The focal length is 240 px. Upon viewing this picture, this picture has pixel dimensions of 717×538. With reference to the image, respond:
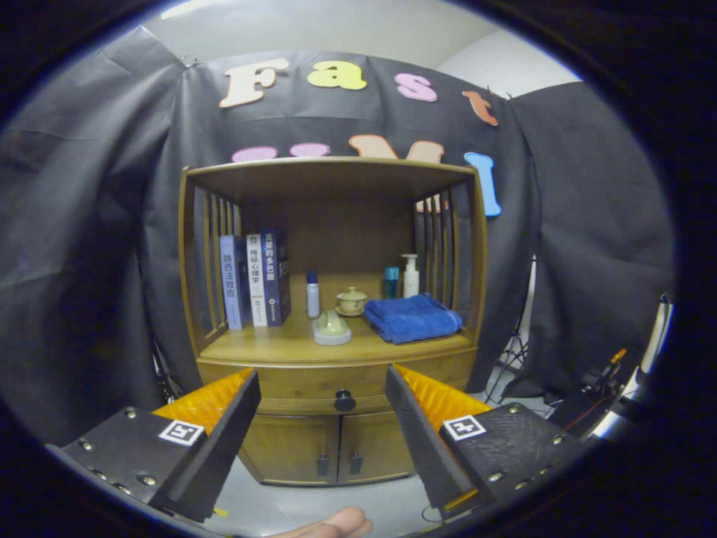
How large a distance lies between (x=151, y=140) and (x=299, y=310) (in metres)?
0.819

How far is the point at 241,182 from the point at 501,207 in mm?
959

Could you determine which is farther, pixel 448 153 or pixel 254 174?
pixel 448 153

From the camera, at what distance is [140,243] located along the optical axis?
0.521 meters

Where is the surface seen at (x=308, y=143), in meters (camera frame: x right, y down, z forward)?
(-0.145, -0.465, 0.680)

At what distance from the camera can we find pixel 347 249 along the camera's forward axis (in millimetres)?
739

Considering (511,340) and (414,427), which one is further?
(511,340)

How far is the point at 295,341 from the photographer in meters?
0.465

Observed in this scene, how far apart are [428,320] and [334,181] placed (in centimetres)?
38.0

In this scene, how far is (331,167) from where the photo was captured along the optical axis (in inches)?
15.66

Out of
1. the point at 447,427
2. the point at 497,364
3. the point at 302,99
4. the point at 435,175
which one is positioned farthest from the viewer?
the point at 497,364

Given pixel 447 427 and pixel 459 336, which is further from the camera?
pixel 459 336

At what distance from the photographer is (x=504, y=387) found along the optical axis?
123.3 centimetres

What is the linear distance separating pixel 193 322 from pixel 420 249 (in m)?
0.650

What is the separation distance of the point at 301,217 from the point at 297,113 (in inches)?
17.43

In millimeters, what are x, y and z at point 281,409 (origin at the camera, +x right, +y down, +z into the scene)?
(-133, 299, 368)

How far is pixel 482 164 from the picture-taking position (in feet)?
2.763

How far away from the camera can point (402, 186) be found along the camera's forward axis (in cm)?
54.4

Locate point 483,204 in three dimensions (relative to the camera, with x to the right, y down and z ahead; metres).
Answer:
(0.256, -0.149, 0.433)

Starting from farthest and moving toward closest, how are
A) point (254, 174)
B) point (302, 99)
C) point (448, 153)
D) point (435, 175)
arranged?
1. point (448, 153)
2. point (302, 99)
3. point (435, 175)
4. point (254, 174)

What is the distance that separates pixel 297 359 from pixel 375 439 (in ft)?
0.978

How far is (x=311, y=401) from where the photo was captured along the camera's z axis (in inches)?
14.79

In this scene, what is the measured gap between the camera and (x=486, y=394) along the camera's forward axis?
44.88 inches
